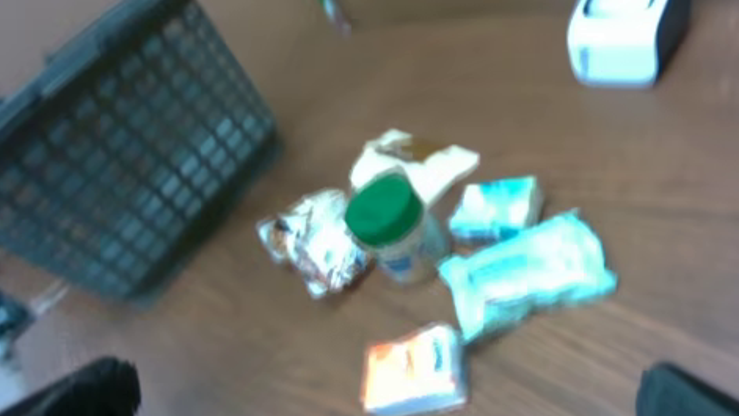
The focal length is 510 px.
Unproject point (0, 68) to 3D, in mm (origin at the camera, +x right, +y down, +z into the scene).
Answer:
(-563, -215, 801)

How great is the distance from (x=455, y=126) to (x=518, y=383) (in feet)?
1.077

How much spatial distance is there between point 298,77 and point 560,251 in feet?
2.368

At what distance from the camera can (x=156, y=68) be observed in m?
0.640

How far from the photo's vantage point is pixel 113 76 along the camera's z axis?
0.608 meters

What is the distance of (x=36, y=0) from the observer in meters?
0.812

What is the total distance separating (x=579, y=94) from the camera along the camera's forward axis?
1.686 feet

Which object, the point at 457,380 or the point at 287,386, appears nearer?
the point at 457,380

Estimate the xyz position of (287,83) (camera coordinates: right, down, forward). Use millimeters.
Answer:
(-155, -239, 984)

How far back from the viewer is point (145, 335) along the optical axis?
0.664 meters

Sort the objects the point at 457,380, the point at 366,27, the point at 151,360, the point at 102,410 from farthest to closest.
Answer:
the point at 366,27 → the point at 151,360 → the point at 457,380 → the point at 102,410

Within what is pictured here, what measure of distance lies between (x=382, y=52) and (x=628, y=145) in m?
0.510

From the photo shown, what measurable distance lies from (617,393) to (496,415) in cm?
8.1

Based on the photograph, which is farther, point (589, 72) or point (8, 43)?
point (8, 43)

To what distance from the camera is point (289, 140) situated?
816mm

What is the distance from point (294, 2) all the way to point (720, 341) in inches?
41.39

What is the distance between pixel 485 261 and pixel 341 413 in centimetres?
17.1

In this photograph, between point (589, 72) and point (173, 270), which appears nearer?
point (589, 72)

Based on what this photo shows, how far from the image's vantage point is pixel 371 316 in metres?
0.473

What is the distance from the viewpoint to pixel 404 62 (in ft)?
2.571

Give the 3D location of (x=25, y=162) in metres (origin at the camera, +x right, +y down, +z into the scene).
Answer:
(-0.371, -0.050, 0.566)

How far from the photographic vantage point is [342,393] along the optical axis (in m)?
0.432

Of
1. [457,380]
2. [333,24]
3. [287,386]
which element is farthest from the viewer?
[333,24]
